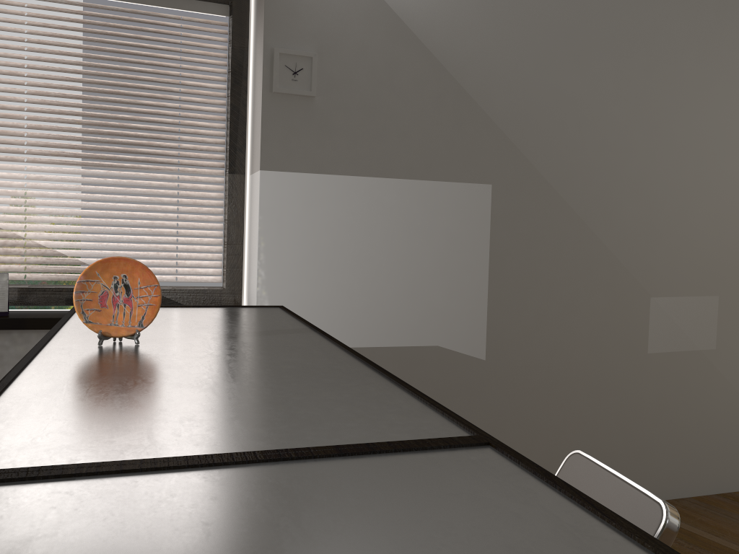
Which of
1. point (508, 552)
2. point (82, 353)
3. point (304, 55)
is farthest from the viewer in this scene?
point (304, 55)

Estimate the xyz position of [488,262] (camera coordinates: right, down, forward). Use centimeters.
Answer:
(57, -7, 305)

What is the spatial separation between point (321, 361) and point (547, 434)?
7.40ft

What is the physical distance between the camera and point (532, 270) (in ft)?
10.3

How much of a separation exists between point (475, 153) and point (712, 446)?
2.18 m

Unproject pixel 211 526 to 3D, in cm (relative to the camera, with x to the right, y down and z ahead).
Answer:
(-14, 22, 57)

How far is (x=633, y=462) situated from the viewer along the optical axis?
3.42 meters

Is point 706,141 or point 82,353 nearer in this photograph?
point 82,353

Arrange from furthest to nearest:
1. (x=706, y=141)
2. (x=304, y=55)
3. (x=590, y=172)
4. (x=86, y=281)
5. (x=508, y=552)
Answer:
(x=706, y=141) > (x=590, y=172) > (x=304, y=55) > (x=86, y=281) > (x=508, y=552)

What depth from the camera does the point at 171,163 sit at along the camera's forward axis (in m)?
2.84

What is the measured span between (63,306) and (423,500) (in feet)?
47.0

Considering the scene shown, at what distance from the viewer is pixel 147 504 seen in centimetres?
61

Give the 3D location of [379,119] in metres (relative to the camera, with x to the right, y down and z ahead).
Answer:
(0.05, -0.70, 2.83)

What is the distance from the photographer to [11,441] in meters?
0.77

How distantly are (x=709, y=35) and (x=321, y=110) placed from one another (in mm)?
2160

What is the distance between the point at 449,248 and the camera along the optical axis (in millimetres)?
2984

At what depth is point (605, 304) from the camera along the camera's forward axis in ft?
10.8

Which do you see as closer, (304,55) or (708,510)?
(304,55)

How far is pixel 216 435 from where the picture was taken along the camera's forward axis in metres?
0.82

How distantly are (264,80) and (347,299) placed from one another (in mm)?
992

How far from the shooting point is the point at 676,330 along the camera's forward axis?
3.45 metres

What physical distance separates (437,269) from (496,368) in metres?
0.58

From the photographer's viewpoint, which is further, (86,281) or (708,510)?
(708,510)
